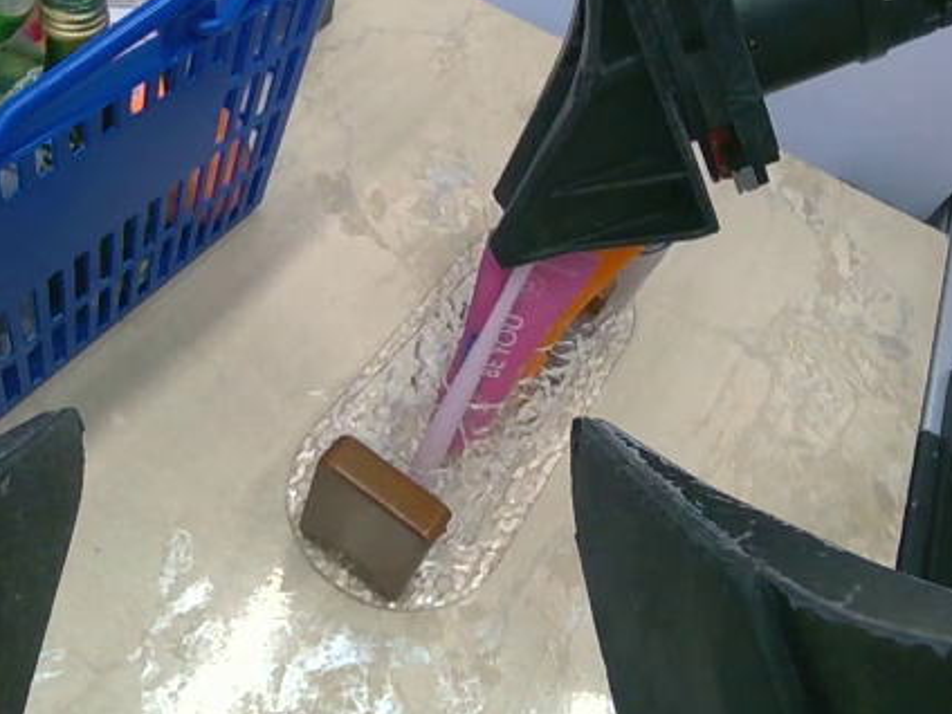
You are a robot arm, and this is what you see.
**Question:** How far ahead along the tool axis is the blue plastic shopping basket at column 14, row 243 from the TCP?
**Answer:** Approximately 16.5 centimeters

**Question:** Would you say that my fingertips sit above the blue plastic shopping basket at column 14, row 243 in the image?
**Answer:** No

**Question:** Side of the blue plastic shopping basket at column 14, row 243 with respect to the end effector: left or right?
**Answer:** Left

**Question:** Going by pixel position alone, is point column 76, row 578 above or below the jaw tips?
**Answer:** Below

